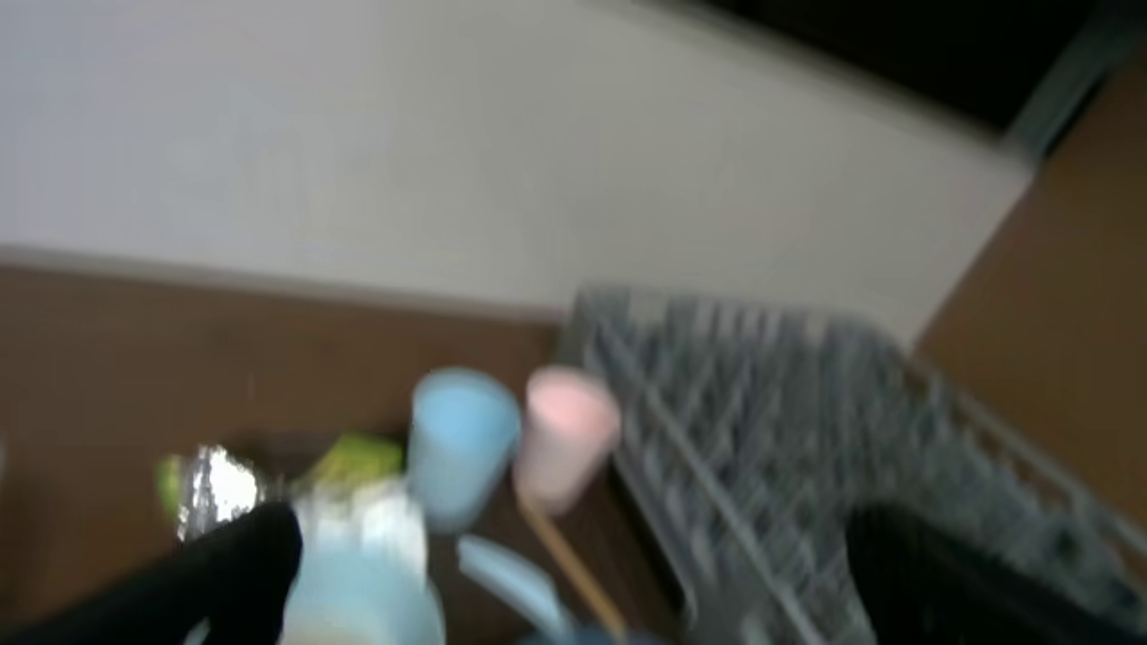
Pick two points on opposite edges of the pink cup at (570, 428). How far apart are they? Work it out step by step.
Actual size ≈ 11.5 cm
Edge pixels: (557, 512), (580, 370)
Size in the image = sqrt((580 - 557)^2 + (512 - 370)^2) = 144 px
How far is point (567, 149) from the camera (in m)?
0.63
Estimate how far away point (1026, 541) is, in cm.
62.0
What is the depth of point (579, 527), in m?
0.46
